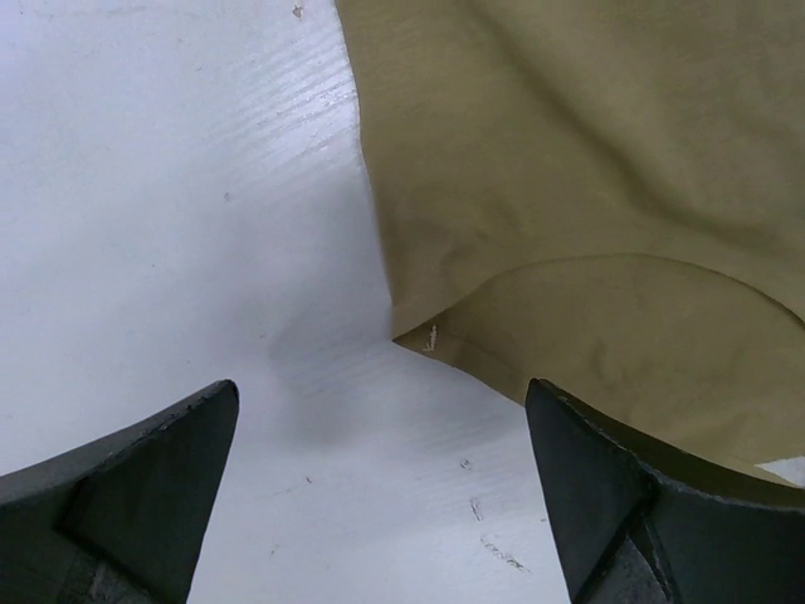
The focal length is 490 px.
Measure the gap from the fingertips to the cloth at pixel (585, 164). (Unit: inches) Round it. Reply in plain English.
Measured at the fingertips, my distance to the cloth is 3 inches.
